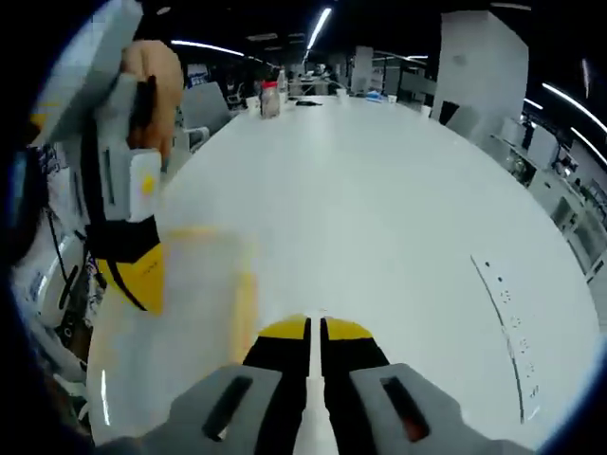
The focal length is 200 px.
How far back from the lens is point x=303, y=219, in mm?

Approximately 284 millimetres.

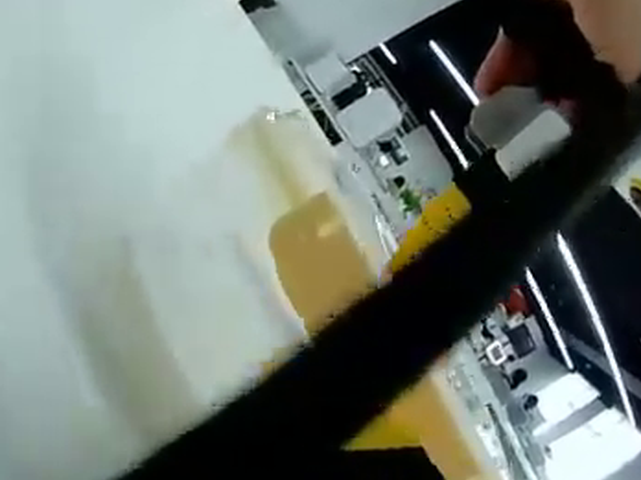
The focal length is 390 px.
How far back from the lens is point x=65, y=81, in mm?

Approximately 134 millimetres.

